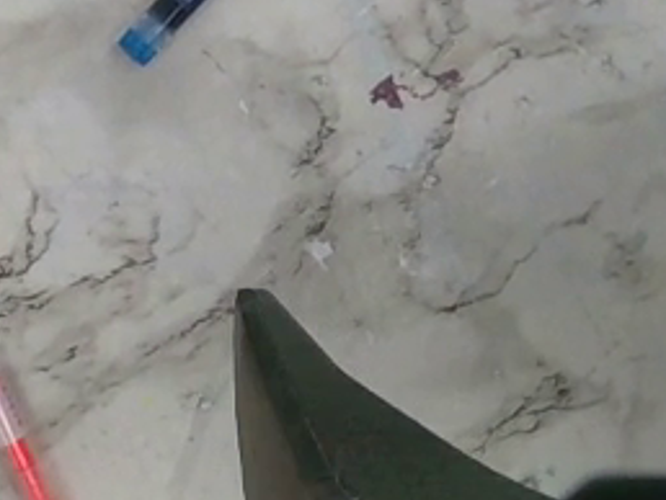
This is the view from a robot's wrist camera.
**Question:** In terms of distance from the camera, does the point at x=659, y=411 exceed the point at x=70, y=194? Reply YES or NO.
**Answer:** YES

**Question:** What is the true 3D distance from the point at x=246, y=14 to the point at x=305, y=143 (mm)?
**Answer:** They're about 38 mm apart.

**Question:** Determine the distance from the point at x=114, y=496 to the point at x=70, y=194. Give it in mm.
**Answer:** About 83 mm.

